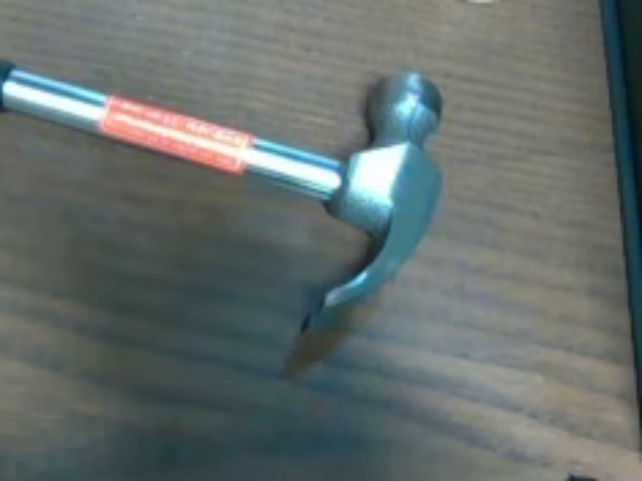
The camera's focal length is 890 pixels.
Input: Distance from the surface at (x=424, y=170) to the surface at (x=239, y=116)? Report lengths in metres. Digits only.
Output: 0.046
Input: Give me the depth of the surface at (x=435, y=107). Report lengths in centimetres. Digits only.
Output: 22.1
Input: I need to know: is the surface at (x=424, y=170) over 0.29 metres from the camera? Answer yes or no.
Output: no
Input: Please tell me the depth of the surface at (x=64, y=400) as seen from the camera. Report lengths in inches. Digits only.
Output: 7.0
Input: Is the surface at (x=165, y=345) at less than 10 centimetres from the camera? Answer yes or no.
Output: no
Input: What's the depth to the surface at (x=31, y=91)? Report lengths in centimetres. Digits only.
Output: 19.7
